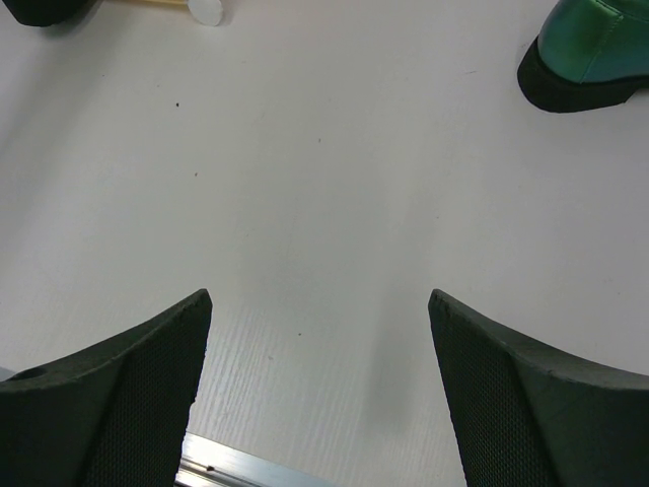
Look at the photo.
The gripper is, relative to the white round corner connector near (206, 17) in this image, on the right.
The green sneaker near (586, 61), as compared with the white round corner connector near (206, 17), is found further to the right in the image.
